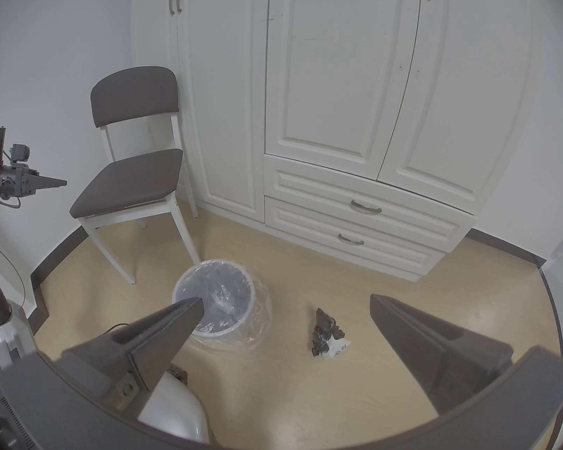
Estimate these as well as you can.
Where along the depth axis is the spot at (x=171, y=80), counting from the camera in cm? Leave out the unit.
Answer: 51.3
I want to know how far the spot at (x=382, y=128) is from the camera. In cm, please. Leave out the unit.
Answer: 42.4
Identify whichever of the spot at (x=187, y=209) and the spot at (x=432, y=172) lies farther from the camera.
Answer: spot at (x=187, y=209)
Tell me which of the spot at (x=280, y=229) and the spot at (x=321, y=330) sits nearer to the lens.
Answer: spot at (x=321, y=330)
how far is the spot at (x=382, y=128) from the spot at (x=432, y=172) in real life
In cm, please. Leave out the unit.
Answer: 20.5
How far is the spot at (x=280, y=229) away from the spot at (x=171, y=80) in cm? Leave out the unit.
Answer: 80.8
